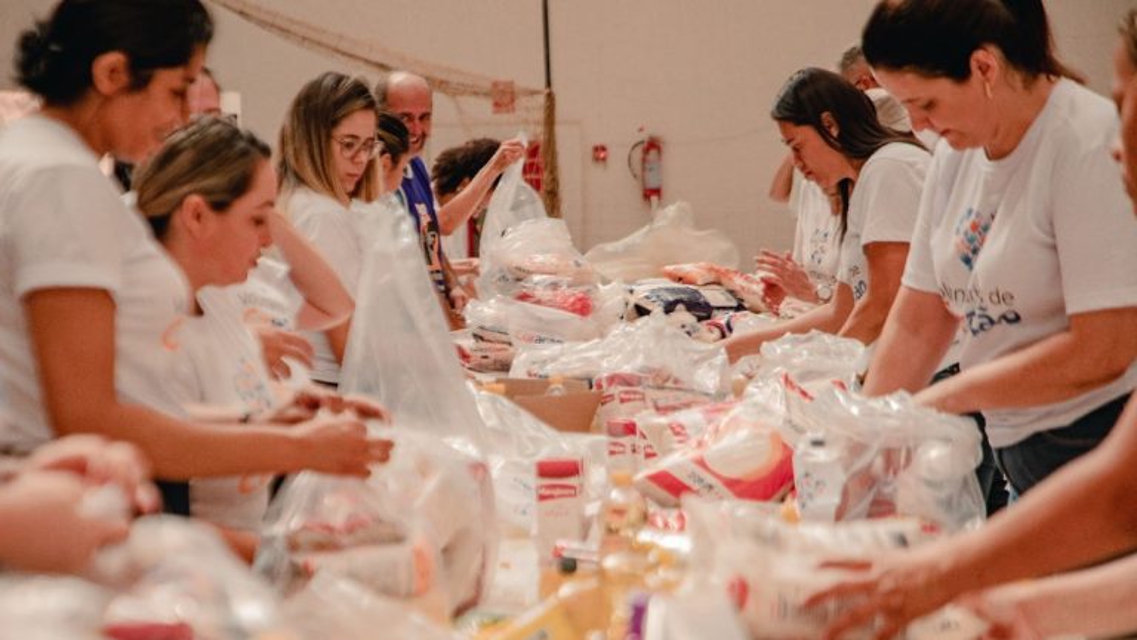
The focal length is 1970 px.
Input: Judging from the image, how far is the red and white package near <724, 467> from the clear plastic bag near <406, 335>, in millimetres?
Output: 562 millimetres
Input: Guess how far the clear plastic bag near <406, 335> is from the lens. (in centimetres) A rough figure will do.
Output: 324 centimetres
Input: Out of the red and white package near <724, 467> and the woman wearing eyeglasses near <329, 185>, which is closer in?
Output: the red and white package
